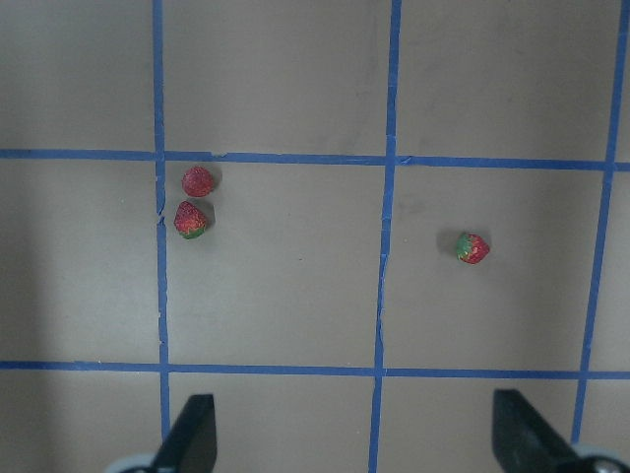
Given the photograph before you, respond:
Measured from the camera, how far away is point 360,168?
48.3 centimetres

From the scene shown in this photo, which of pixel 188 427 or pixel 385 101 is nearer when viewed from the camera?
pixel 188 427

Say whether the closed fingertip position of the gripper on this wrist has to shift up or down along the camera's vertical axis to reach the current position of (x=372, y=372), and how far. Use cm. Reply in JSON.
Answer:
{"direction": "down", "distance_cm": 9.5}

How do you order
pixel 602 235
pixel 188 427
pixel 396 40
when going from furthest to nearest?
pixel 602 235
pixel 396 40
pixel 188 427

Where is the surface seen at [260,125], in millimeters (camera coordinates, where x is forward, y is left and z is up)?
(475, 58, 116)

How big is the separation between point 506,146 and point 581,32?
0.134 m

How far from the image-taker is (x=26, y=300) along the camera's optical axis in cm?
50.2

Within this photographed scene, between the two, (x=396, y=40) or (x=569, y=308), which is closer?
(x=396, y=40)

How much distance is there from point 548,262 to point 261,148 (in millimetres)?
335

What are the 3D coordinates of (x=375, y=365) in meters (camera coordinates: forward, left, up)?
(0.517, -0.067, -0.144)

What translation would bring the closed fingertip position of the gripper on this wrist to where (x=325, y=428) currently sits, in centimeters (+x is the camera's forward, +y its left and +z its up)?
(36.8, 0.2, -16.2)

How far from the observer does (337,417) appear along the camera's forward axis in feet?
1.727

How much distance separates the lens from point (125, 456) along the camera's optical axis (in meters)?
0.532

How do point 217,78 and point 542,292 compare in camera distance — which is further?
point 542,292

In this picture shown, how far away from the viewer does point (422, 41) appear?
0.464m

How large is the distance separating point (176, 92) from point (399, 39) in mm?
233

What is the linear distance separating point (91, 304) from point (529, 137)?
505 mm

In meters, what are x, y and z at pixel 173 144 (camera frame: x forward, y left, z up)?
(0.477, 0.149, 0.098)

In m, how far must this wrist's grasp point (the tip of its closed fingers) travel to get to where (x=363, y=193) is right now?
0.345

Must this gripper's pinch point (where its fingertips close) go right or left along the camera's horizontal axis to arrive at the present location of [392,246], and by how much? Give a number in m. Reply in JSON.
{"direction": "right", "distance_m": 0.070}

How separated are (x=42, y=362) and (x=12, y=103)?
0.282m

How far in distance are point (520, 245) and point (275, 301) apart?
0.900 feet

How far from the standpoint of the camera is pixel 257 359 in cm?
51.4

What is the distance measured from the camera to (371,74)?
0.468m

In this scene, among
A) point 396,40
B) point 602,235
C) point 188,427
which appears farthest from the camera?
point 602,235

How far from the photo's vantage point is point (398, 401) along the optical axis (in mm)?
524

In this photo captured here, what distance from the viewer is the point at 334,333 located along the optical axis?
1.675 feet
